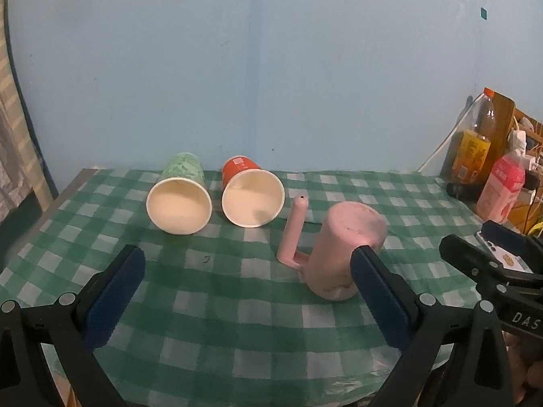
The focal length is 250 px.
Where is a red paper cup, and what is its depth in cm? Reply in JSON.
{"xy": [253, 197], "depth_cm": 37.2}
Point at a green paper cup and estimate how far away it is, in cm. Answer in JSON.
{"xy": [179, 203], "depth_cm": 34.0}
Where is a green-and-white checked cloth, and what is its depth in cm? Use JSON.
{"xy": [222, 332], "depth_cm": 20.9}
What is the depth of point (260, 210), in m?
0.36
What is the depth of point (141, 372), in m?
0.16
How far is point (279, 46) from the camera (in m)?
0.38
